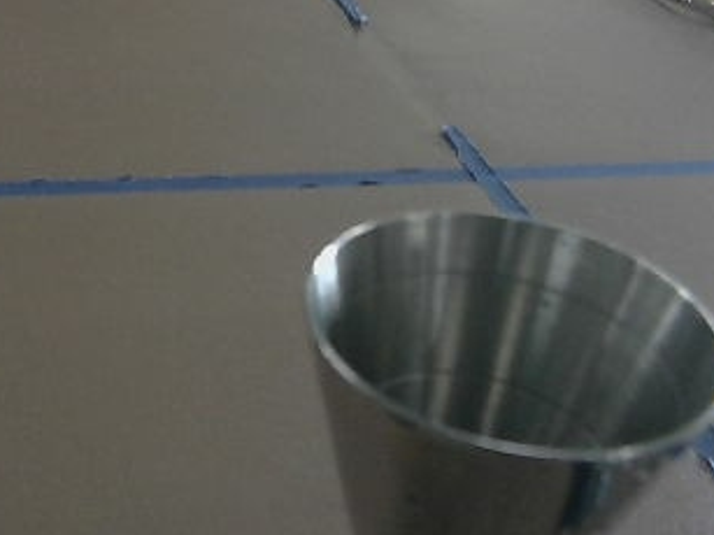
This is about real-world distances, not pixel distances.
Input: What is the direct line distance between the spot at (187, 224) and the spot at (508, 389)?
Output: Around 234 millimeters
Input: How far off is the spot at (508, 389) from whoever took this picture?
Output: Around 138 millimeters
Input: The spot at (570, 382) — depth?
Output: Around 135 millimeters
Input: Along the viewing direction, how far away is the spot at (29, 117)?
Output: Around 408 millimeters
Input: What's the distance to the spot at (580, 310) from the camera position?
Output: Around 134 millimeters
